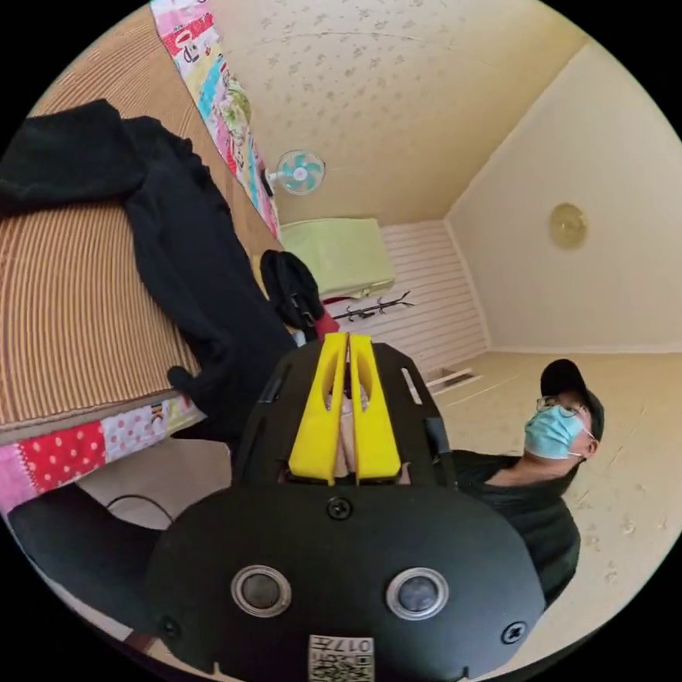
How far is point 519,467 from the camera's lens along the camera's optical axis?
487 millimetres

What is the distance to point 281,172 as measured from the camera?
57.01 inches

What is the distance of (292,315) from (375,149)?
2005mm

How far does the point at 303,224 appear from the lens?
257.0 centimetres

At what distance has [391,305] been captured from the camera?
338.2 centimetres

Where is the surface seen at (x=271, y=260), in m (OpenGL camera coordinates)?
(-0.331, 0.381, -0.969)

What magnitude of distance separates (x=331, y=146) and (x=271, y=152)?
1.825 feet

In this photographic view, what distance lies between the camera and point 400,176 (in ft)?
7.034

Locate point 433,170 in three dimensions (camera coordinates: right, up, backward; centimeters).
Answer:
(114.4, 214.6, -207.3)

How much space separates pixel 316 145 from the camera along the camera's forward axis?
148.3cm

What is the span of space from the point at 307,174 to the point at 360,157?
0.742 meters

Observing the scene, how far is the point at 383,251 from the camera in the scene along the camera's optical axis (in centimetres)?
289.1

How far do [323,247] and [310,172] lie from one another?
3.896 feet

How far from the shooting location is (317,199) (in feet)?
7.403

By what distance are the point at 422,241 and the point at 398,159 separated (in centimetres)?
185.8

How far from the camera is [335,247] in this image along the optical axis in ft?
8.807

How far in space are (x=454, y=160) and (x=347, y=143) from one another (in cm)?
145.0

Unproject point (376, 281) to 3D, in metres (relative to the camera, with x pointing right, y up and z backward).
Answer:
(0.475, 0.801, -2.870)
